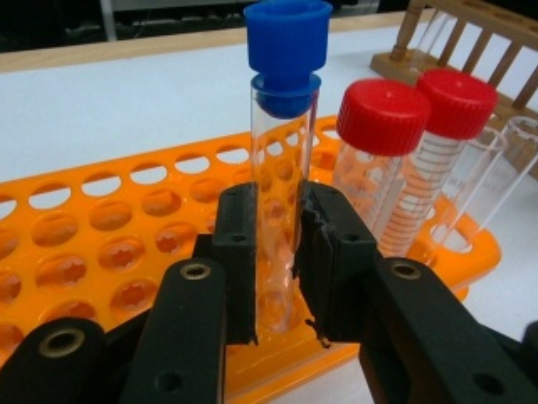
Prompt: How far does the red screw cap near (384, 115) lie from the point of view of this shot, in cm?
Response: 8.1 cm.

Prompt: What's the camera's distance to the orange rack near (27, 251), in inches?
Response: 5.5 in.

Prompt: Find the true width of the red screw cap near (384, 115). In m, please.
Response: 0.020 m.

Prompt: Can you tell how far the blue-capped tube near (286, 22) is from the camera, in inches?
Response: 2.2 in.

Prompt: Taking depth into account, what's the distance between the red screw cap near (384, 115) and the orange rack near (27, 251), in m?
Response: 0.135 m.

